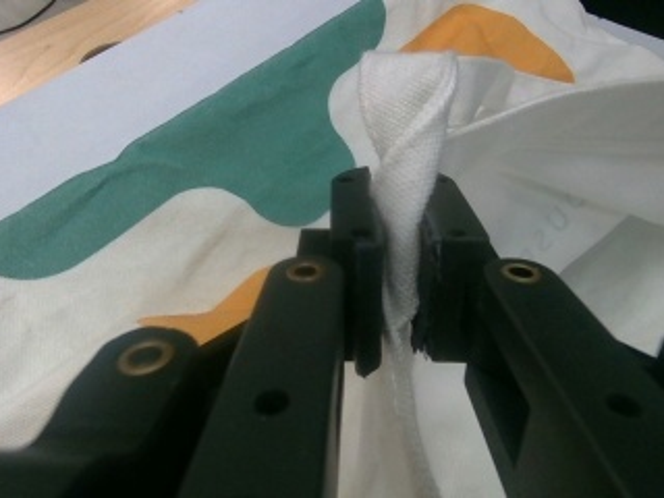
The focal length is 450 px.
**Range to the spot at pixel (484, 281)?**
7.9cm

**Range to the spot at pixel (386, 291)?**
9.9cm

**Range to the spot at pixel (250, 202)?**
23.1cm

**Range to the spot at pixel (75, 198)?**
23.2cm

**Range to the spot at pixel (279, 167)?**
24.5cm

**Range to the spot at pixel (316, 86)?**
28.2cm

